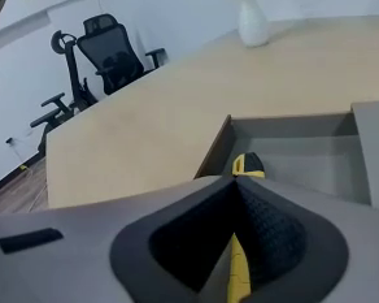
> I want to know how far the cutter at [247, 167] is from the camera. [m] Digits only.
0.207
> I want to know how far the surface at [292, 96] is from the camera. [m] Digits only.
0.285
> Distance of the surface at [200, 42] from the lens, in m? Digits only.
1.256
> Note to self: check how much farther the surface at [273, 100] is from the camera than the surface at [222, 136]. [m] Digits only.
0.060
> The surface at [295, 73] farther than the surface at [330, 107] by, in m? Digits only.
0.100
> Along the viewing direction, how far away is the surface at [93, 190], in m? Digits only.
0.310
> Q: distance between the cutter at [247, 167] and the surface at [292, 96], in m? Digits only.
0.168
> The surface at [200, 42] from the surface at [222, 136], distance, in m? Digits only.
1.266
